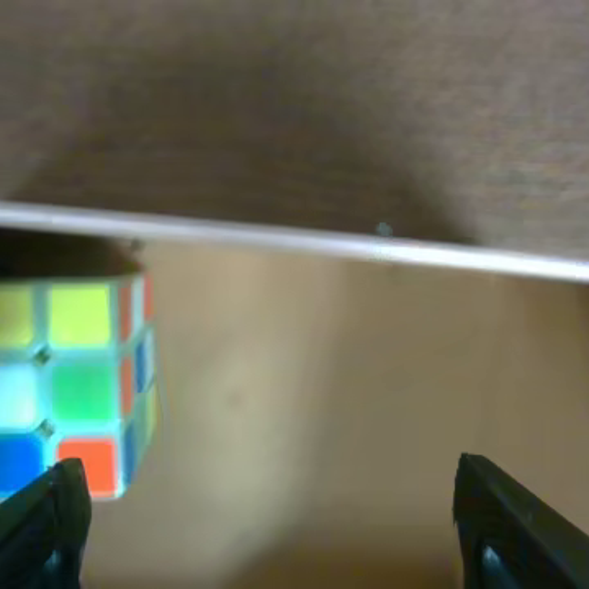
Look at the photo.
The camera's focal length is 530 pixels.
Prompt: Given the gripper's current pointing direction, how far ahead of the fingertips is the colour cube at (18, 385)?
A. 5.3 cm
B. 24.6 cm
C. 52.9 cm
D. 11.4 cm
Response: A

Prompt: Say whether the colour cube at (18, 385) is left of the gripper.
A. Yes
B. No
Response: A

